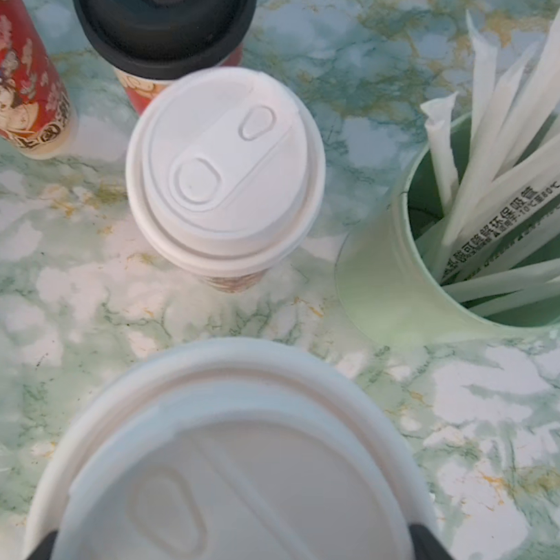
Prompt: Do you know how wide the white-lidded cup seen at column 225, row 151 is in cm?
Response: 8.5 centimeters.

